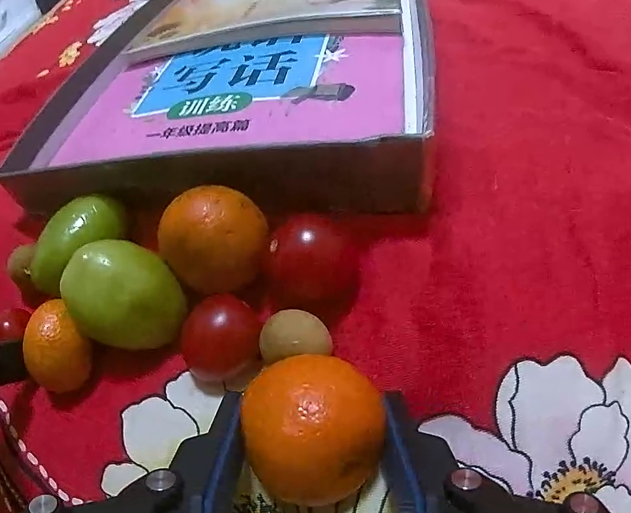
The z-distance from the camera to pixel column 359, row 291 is 0.14 m.
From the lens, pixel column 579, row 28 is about 0.21 m away.
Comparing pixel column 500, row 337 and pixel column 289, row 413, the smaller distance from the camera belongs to pixel column 289, row 413.
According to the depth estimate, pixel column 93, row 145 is 0.22 m from the camera.
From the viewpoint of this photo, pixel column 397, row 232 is 0.15 m away.
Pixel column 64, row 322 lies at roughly 0.13 m from the camera.
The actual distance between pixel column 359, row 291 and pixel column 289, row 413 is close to 0.06 m.
